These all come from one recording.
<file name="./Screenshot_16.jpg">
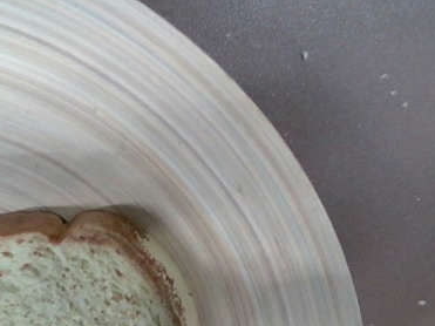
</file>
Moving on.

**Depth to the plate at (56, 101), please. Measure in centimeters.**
13.9 cm

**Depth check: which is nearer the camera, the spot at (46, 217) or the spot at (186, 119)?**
the spot at (186, 119)

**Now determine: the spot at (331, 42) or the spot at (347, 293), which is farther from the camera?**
the spot at (331, 42)

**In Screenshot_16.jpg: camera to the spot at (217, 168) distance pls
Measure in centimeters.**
13.4 cm

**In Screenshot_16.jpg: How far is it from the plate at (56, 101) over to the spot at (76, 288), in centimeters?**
5.9 cm

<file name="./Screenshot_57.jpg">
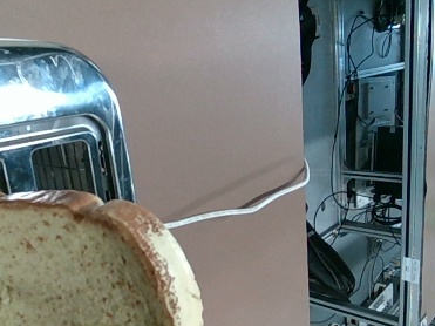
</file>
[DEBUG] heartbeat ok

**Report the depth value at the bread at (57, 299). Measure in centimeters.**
17.8 cm

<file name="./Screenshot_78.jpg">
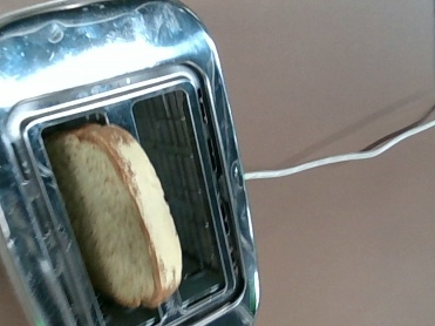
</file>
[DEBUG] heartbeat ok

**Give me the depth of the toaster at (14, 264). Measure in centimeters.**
23.1 cm

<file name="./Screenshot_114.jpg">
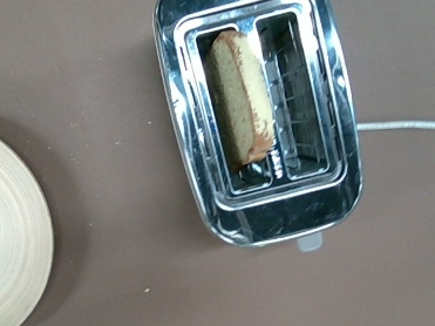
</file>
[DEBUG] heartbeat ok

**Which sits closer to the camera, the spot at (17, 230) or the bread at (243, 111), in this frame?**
the bread at (243, 111)

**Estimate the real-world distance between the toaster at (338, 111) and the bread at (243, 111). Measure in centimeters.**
8.8 cm

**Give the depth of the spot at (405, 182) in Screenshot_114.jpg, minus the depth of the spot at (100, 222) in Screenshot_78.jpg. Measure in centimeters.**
34.8 cm

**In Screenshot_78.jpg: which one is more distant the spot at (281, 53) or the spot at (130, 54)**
the spot at (281, 53)

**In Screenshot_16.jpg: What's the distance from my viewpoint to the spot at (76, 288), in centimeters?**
14.2 cm

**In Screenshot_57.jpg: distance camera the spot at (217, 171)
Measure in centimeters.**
63.6 cm

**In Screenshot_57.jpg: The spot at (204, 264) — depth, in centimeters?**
62.8 cm

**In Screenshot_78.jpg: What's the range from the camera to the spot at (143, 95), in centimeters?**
25.8 cm

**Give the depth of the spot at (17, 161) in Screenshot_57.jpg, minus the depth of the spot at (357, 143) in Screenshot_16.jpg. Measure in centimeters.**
6.7 cm

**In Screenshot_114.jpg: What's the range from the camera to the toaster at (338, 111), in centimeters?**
40.5 cm

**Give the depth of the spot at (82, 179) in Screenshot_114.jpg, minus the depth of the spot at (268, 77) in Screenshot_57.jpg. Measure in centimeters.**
-13.4 cm

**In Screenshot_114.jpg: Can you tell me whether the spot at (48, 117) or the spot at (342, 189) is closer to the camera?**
the spot at (342, 189)

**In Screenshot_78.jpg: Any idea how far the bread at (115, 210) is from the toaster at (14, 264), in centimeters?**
6.1 cm

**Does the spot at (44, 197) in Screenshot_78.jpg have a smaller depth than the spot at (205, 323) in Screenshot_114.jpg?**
yes

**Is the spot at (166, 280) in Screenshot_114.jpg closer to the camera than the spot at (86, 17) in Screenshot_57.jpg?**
no

